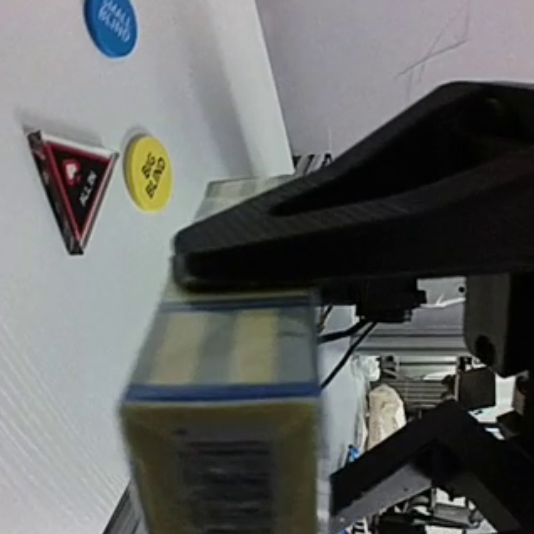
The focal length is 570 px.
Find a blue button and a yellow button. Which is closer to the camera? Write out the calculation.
Blue button: pixel (108, 7), depth ~ 31.6 cm
Yellow button: pixel (148, 170), depth ~ 36.4 cm
Depths: 31.6 < 36.4
Answer: blue button
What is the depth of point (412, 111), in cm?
10.7
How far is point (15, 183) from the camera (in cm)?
25.8
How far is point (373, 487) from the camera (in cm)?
13.1
